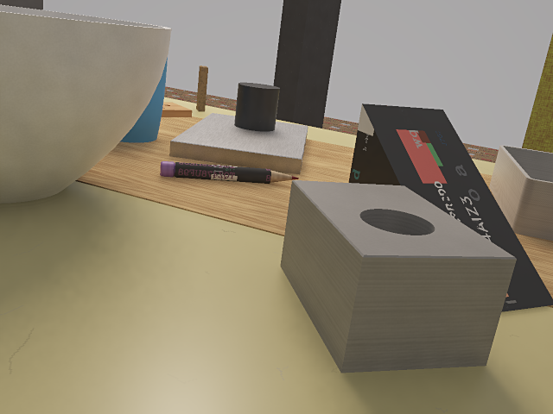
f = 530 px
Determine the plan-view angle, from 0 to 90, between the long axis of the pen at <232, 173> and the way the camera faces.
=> 78 degrees
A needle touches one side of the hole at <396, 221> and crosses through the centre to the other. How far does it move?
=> 2.7cm
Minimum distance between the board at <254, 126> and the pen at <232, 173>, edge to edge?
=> 3.1cm
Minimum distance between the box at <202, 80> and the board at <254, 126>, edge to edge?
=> 8.3cm
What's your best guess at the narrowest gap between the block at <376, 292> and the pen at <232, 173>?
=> 12.6cm
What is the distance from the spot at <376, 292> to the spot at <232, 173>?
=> 20.8cm
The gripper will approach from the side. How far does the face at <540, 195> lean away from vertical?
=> 0 degrees
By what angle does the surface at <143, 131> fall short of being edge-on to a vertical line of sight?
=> 9 degrees
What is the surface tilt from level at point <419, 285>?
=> 90 degrees
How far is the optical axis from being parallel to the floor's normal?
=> 72 degrees
